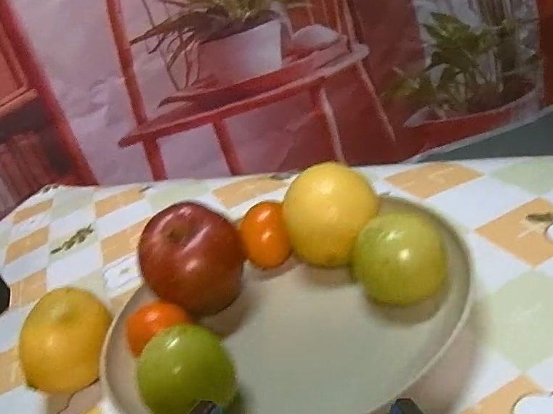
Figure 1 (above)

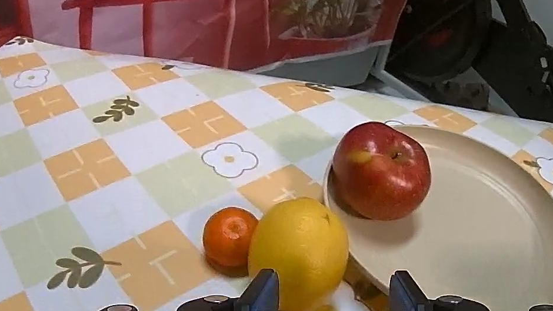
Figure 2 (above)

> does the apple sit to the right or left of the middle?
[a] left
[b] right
[b]
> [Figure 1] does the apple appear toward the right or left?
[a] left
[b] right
[a]
